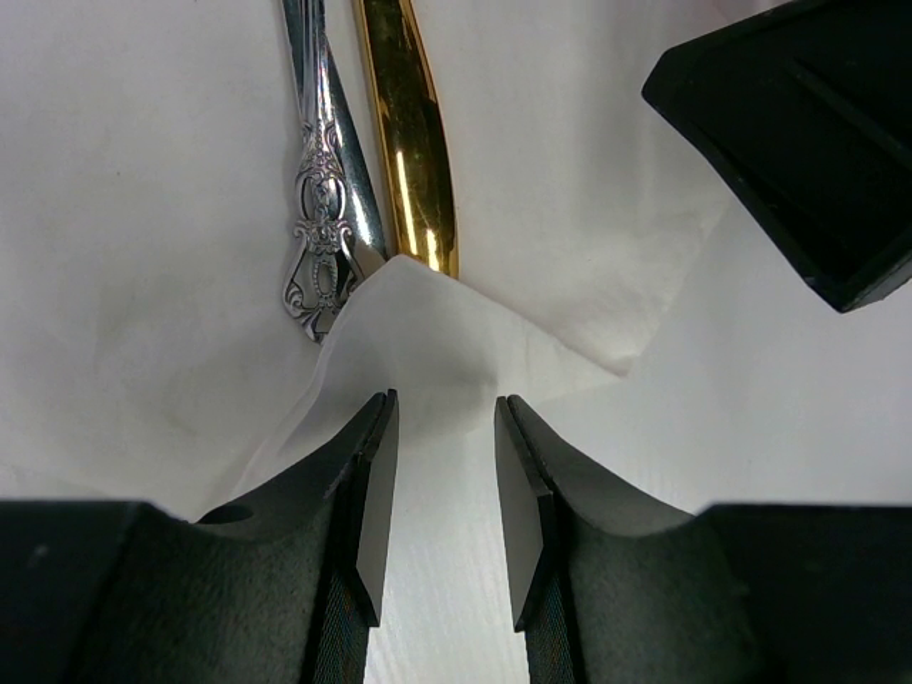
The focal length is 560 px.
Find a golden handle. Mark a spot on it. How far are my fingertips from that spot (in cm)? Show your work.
Where the fingertips would meet: pixel (444, 413), depth ≈ 14.9 cm
Golden handle: pixel (406, 107), depth ≈ 13.5 cm
Forward = object depth − fingertip depth = 13.5 − 14.9 = -1.4 cm
Right of the fingertips ≈ -0.9 cm
Down from the fingertips ≈ -7.6 cm
Total distance = √(forward² + right² + down²) = √((-1.4)² + (-0.9)² + (-7.6)²) = 7.8 cm
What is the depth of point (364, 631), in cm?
9.7
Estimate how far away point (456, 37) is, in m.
0.14
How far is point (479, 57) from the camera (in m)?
0.14
